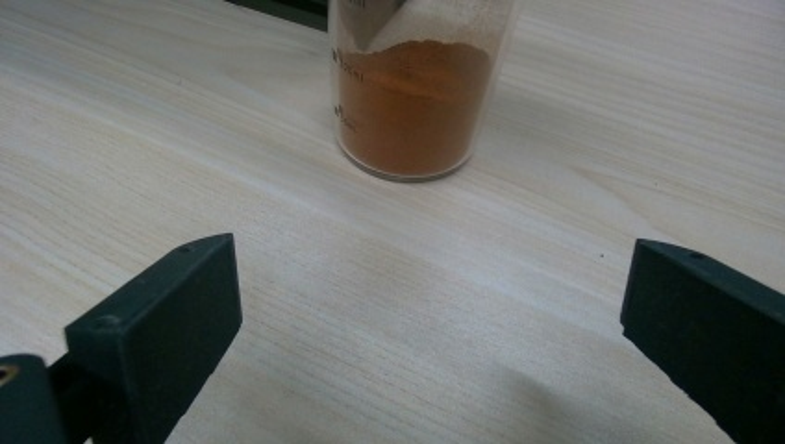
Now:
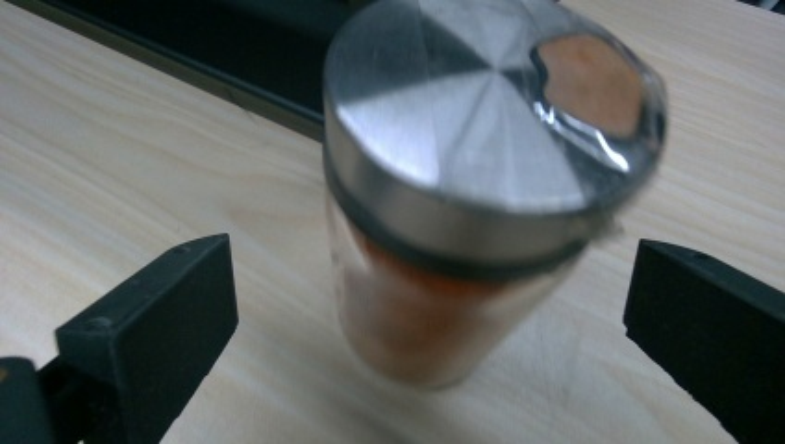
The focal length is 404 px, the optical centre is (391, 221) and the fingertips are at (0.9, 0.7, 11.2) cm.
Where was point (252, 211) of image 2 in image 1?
[248, 71]
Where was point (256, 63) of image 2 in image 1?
out of view
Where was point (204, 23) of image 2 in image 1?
out of view
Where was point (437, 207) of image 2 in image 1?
out of view
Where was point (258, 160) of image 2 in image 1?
[250, 37]
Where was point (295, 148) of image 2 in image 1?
[284, 30]
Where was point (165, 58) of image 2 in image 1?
out of view
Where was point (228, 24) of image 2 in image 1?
out of view
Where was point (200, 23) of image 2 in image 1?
out of view
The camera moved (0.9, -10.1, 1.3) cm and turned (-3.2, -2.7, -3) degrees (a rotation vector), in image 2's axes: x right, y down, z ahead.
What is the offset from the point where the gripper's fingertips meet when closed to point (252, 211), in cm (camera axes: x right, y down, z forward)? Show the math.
In image 1: (248, 71)
Lens distortion: small
Without the rotation = (248, 71) rotated by (3.2, 2.7, 3) degrees = (275, 40)
Disparity in y = 40 - 211 = -171 px
Pixels from centre = 40 - 221 = -181 px
Depth = (focal length × move down - pixels from centre × move ahead) / disparity = (404 × (-10.1) - (-181) × 1.3) / (-171) = (-4080.4 - (-235.3)) / (-171) = -3845.1 / (-171) = 22.5 cm
Right of the camera = (x - centre x) × depth / focal length = (252 - 391) × 22.5 / 404 = -7.7 cm
Down from the camera = (y - centre y) × depth / focal length = (211 - 221) × 22.5 / 404 = -0.6 cm
From the fingertips = (right, down, depth) - fingertips = (-7.7, -0.6, 22.5) - (0.9, 0.7, 11.2) = (-8.6, -1.3, 11.3) cm
Between the fingers? no
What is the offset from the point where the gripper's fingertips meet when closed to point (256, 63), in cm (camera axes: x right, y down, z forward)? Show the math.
In image 1: out of view, so can't triangulate
Estimated depth ≈ 26.1 cm
Right of the camera = (x - centre x) × depth / focal length = (256 - 391) × 26.1 / 404 = -8.7 cm
Down from the camera = (y - centre y) × depth / focal length = (63 - 221) × 26.1 / 404 = -10.2 cm
From the fingertips = (right, down, depth) - fingertips = (-8.7, -10.2, 26.1) - (0.9, 0.7, 11.2) = (-9.6, -10.9, 14.9) cm
Between the fingers? no
